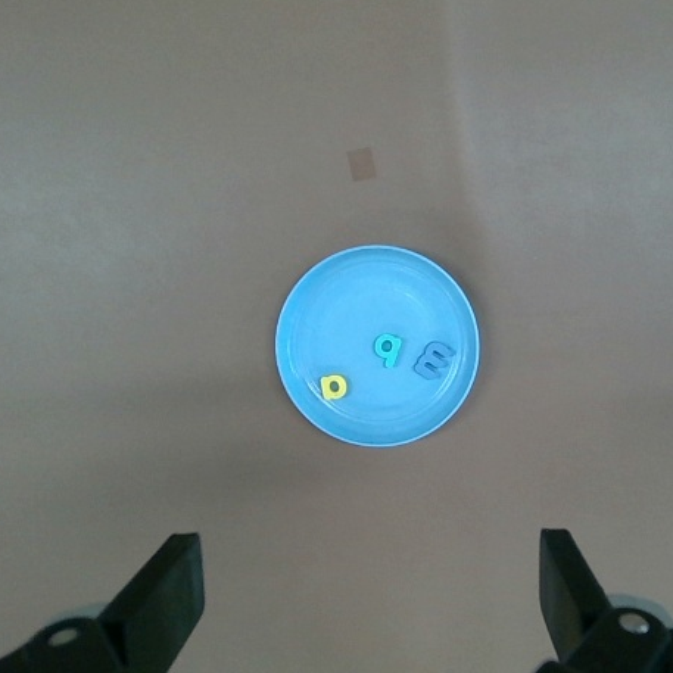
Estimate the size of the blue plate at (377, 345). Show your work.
Physical size ≈ 19.7 cm
Opposite edges: (276, 346), (479, 346)
Apparent size = 479 - 276 = 203 px
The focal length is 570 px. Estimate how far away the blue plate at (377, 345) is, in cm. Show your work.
Distance from the camera = focal length × physical size / apparent size = 570 × 19.7 / 203 = 55.3 cm
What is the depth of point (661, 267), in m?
0.565
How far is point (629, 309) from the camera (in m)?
0.570
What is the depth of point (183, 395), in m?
0.583
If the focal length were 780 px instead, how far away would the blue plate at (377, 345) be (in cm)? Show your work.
Distance from the camera = focal length × physical size / apparent size = 780 × 19.7 / 203 = 75.7 cm
